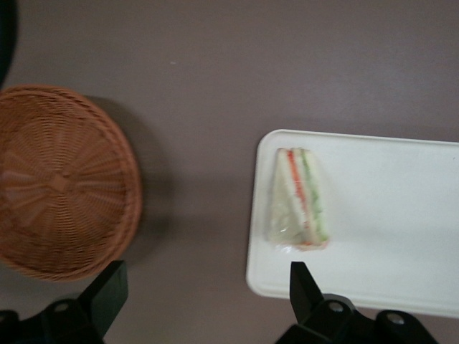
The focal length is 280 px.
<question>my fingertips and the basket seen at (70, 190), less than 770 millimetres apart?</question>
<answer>Yes</answer>
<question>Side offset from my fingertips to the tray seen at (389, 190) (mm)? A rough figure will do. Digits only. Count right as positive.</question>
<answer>248</answer>
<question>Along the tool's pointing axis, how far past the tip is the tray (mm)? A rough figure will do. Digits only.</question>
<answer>246</answer>
